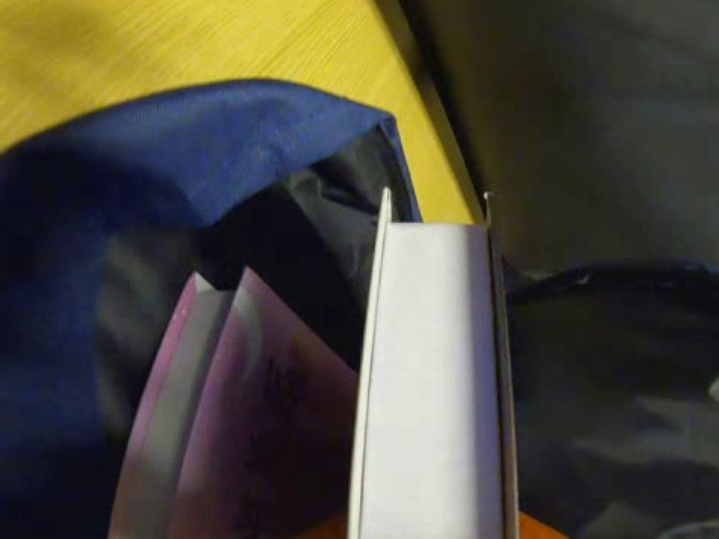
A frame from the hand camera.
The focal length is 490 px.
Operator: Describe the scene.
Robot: Two objects that look like hardcover books stand upright, one with bright white page edges and one with a pinkish-purple cover. Around them are dark blue and black fabric, perhaps an open bag. A yellowish wood-grain surface shows at the top, with a dark area to the right.
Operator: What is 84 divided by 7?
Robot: 84 divided by 7 is 12.
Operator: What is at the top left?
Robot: It's a yellowish surface with a wood grain.
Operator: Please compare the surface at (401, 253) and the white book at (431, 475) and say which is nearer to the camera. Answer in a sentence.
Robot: That would be the white book at (431, 475).
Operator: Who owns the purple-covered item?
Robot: I can't tell who owns it from the photo.
